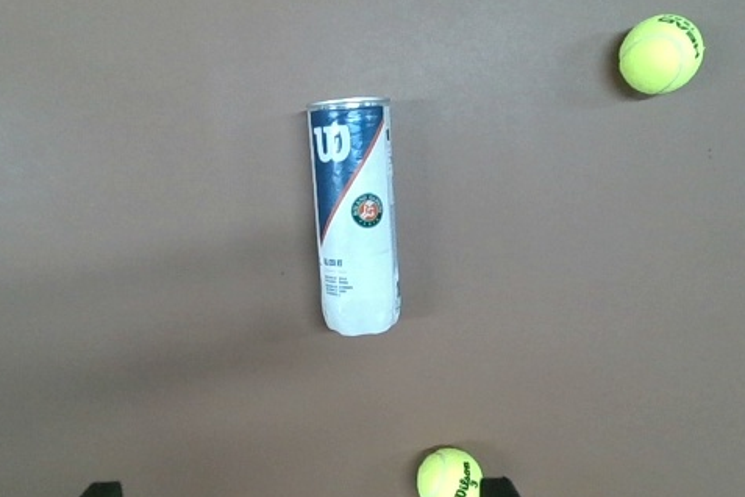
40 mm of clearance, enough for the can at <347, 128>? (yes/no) No
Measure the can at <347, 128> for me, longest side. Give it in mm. 205 mm or so.
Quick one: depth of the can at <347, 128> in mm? About 500 mm.
